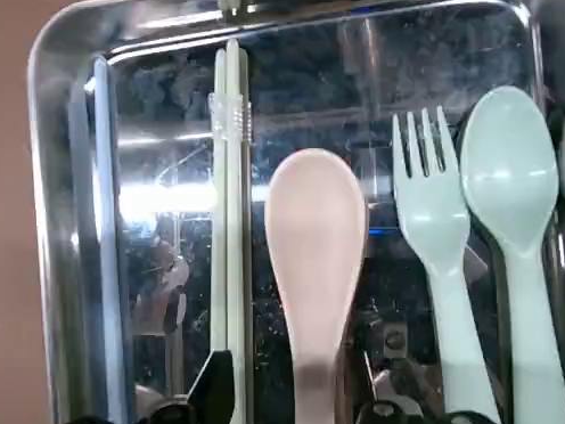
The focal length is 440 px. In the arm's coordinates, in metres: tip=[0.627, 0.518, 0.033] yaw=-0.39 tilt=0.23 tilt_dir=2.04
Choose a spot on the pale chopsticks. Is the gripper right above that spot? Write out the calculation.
Pale chopsticks: at (230, 223)
Where the gripper would land: (294, 364)
Error right in the picture ≈ -0.029 m
Error up in the picture ≈ 0.051 m
Picture right, in the arm's axes = (cos(yaw), sin(yaw)) = (cos(-0.39), sin(-0.39)) = (0.925, -0.380)
Picture up, in the arm's axes = (-sin(yaw), cos(yaw)) = (0.380, 0.925)
Move = error right × picture right + error up × picture up = -0.029 × (0.925, -0.380) + 0.051 × (0.380, 0.925) = (-0.007, 0.058) m
Goal = tip + move = (0.627, 0.518) + (-0.007, 0.058) = (0.620, 0.576) m
Distance to move = √((-0.007)² + 0.058²) = 0.058 m
Lined up (within 0.02 m)? 0.058 ≥ 0.02, so no
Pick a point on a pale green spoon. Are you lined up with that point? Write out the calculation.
Pale green spoon: at (509, 178)
Where the gripper would land: (294, 364)
Error right in the picture ≈ 0.076 m
Error up in the picture ≈ 0.066 m
Picture right, in the arm's axes = (cos(yaw), sin(yaw)) = (cos(-0.39), sin(-0.39)) = (0.925, -0.380)
Picture up, in the arm's axes = (-sin(yaw), cos(yaw)) = (0.380, 0.925)
Move = error right × picture right + error up × picture up = 0.076 × (0.925, -0.380) + 0.066 × (0.380, 0.925) = (0.095, 0.032) m
Goal = tip + move = (0.627, 0.518) + (0.095, 0.032) = (0.722, 0.550) m
Distance to move = √(0.095² + 0.032²) = 0.100 m
Lined up (within 0.02 m)? 0.100 ≥ 0.02, so no
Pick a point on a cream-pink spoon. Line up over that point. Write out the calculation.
Cream-pink spoon: at (318, 223)
Where the gripper would land: (294, 364)
Error right in the picture ≈ 0.010 m
Error up in the picture ≈ 0.050 m
Picture right, in the arm's axes = (cos(yaw), sin(yaw)) = (cos(-0.39), sin(-0.39)) = (0.925, -0.380)
Picture up, in the arm's axes = (-sin(yaw), cos(yaw)) = (0.380, 0.925)
Move = error right × picture right + error up × picture up = 0.010 × (0.925, -0.380) + 0.050 × (0.380, 0.925) = (0.028, 0.042) m
Goal = tip + move = (0.627, 0.518) + (0.028, 0.042) = (0.655, 0.560) m
Distance to move = √(0.028² + 0.042²) = 0.050 m
Lined up before the move (within 0.02 m)? 0.050 ≥ 0.02, so no
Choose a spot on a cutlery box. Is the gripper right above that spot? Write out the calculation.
Cutlery box: at (50, 74)
Where the gripper would land: (294, 364)
Error right in the picture ≈ -0.099 m
Error up in the picture ≈ 0.111 m
Picture right, in the arm's axes = (cos(yaw), sin(yaw)) = (cos(-0.39), sin(-0.39)) = (0.925, -0.380)
Picture up, in the arm's axes = (-sin(yaw), cos(yaw)) = (0.380, 0.925)
Move = error right × picture right + error up × picture up = -0.099 × (0.925, -0.380) + 0.111 × (0.380, 0.925) = (-0.049, 0.140) m
Goal = tip + move = (0.627, 0.518) + (-0.049, 0.140) = (0.578, 0.658) m
Distance to move = √((-0.049)² + 0.140²) = 0.148 m
Lined up (within 0.02 m)? 0.148 ≥ 0.02, so no
